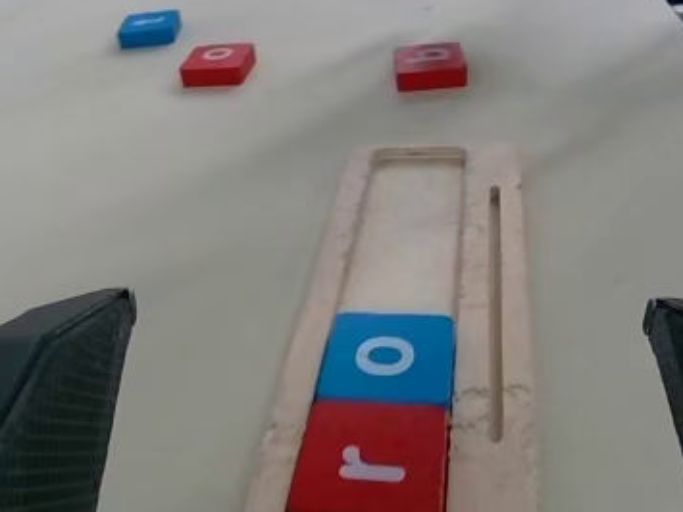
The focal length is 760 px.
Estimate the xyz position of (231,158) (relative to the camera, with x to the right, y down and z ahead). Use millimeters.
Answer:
(-41, -36, 281)

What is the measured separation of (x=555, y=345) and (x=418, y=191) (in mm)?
74

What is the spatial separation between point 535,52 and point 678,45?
2.28 inches

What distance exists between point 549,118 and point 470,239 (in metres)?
0.09

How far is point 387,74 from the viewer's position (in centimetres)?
32.8

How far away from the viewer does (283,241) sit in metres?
0.23

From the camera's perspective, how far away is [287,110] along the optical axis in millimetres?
311

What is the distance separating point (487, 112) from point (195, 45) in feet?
0.56

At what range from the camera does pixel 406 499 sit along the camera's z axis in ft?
0.46

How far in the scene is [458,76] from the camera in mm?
309

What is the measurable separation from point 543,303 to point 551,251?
0.02m

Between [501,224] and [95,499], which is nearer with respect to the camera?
[95,499]

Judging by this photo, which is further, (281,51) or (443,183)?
(281,51)

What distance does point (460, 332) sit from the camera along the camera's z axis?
0.596ft

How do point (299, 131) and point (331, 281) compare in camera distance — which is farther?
point (299, 131)

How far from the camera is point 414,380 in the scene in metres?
0.17

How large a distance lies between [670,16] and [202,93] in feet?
0.69

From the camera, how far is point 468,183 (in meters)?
0.23

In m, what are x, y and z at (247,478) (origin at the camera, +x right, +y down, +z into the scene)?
(-0.021, 0.048, 0.162)

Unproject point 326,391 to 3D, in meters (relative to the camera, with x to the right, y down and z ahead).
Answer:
(-0.003, 0.030, 0.165)

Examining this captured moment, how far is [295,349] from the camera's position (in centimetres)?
18.4

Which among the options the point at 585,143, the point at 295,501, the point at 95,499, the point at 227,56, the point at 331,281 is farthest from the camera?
the point at 227,56

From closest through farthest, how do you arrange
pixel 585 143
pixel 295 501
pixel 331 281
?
1. pixel 295 501
2. pixel 331 281
3. pixel 585 143
